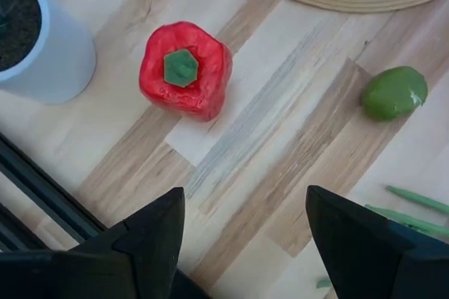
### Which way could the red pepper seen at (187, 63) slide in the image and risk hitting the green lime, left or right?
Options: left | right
right

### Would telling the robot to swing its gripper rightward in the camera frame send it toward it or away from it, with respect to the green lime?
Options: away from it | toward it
toward it

